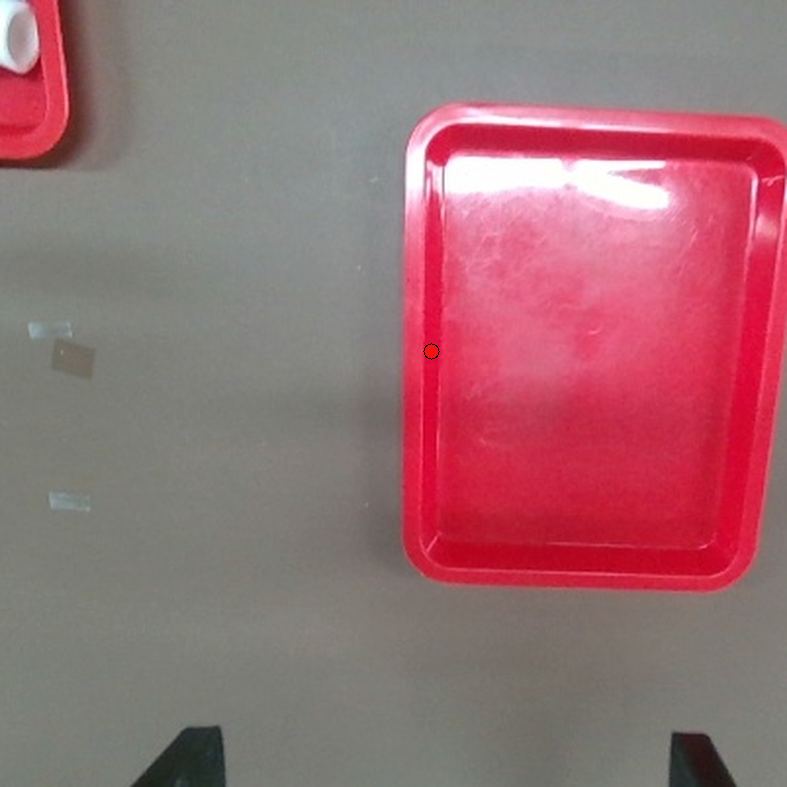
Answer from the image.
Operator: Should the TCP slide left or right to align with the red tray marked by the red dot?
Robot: For the red tray marked by the red dot, it's left.
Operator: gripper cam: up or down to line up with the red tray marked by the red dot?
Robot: Go up to aim at the red tray marked by the red dot.
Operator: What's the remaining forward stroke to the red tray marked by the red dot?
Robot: 39.0 cm along the approach axis.
